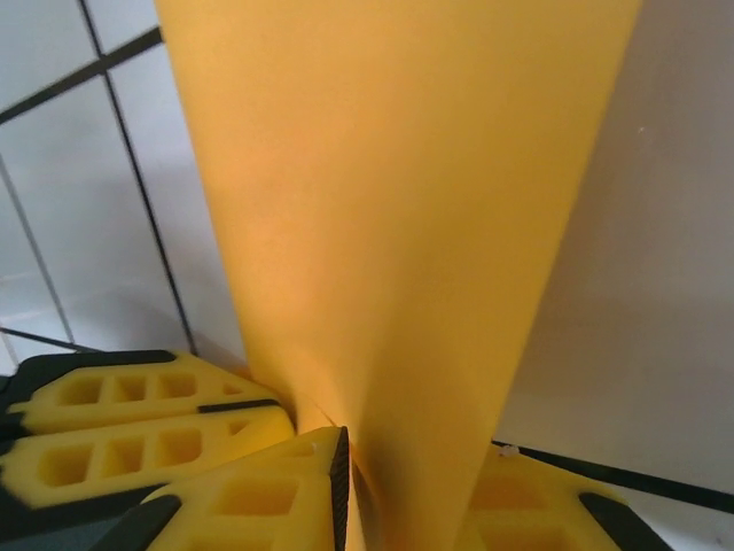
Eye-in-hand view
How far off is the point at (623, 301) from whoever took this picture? 2.8 in.
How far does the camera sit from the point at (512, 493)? 2.7 in.
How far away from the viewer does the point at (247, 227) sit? 4.3 in.
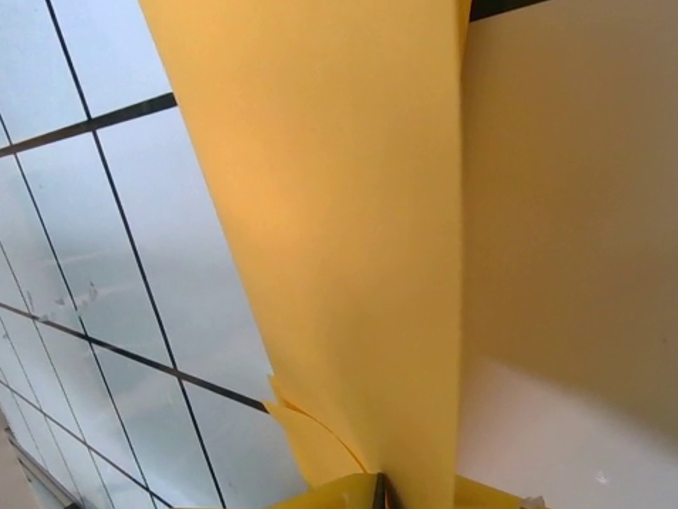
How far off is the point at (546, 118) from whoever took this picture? 3.4 in.
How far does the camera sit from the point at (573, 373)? 3.8 in.
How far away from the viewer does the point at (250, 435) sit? 8.1 in.
